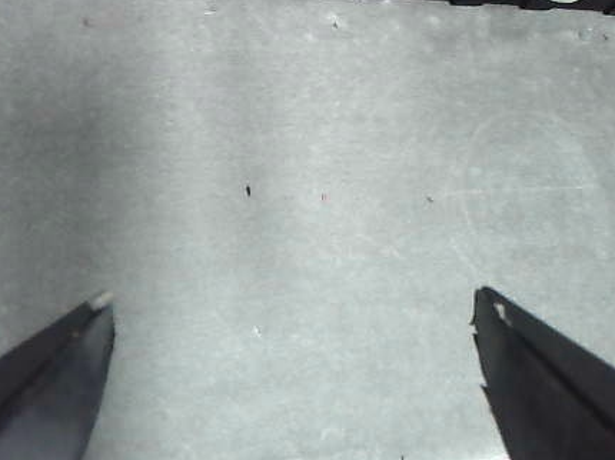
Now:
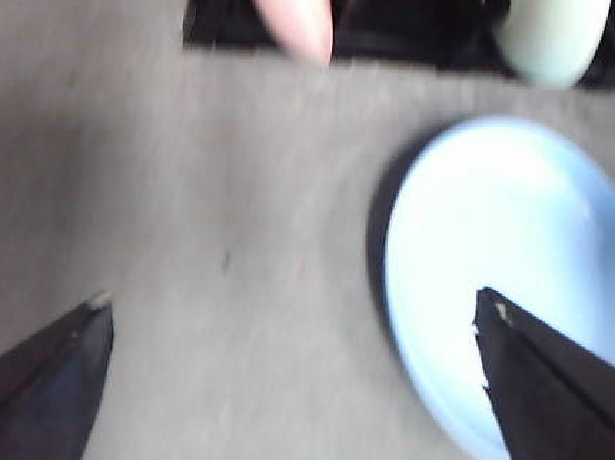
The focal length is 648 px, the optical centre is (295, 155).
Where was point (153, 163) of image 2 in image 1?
[170, 103]
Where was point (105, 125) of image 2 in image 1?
[120, 67]
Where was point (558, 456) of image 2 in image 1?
on the gripper
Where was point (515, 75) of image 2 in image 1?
out of view
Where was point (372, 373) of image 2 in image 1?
[398, 298]
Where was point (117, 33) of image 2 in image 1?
out of view
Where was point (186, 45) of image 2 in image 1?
out of view
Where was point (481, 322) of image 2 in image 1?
on the gripper
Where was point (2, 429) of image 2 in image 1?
on the gripper
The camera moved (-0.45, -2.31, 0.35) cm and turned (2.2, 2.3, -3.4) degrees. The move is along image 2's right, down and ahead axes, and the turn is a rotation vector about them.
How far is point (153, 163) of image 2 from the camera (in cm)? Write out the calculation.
Match in image 1: (170, 103)
Lens distortion: small
With the camera's turn undone = (170, 103) rotated by (-2.2, -2.3, 3.4) degrees = (146, 119)
Parallax in y = 119 − 163 = -44 px
Pixels from centre = 119 − 155 = -36 px
Depth = (focal length × move down − pixels from centre × move ahead) ÷ parallax = (648 × (-2.31) − (-36) × 0.35) ÷ (-44) = (-1496.88 − (-12.6)) ÷ (-44) = -1484.28 ÷ (-44) = 33.7 cm
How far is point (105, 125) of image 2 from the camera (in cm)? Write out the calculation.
Match in image 1: (120, 67)
Lens distortion: small
With the camera's turn undone = (120, 67) rotated by (-2.2, -2.3, 3.4) degrees = (98, 80)
Parallax in y = 80 − 125 = -45 px
Pixels from centre = 80 − 155 = -75 px
Depth = (focal length × move down − pixels from centre × move ahead) ÷ parallax = (648 × (-2.31) − (-75) × 0.35) ÷ (-45) = (-1496.88 − (-26.25)) ÷ (-45) = -1470.63 ÷ (-45) = 32.7 cm
